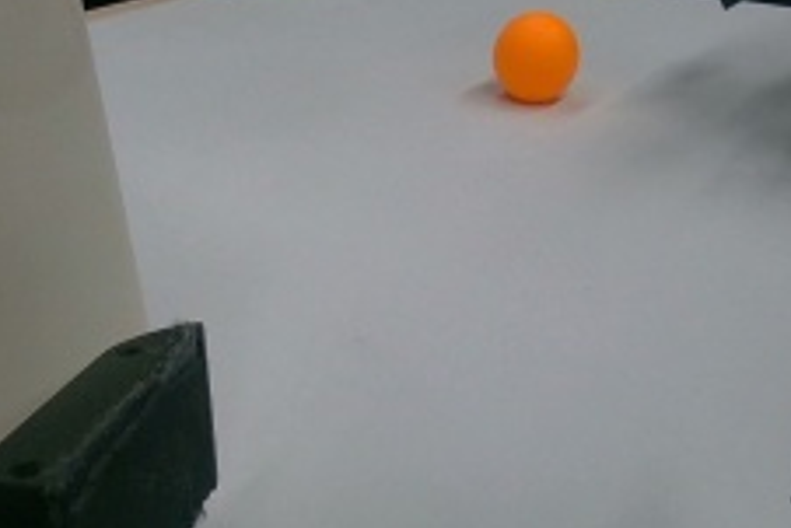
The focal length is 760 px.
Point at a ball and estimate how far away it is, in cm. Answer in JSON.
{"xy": [537, 57], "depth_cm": 34.5}
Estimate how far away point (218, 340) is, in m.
0.21
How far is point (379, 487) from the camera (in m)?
0.17
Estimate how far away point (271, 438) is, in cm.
18.4
